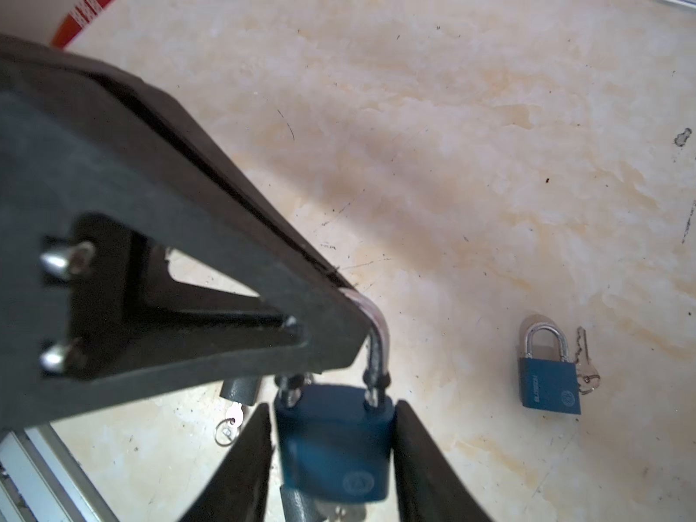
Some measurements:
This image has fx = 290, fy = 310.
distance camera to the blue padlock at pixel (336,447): 8.0 centimeters
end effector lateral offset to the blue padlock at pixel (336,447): right: 0.3 centimeters
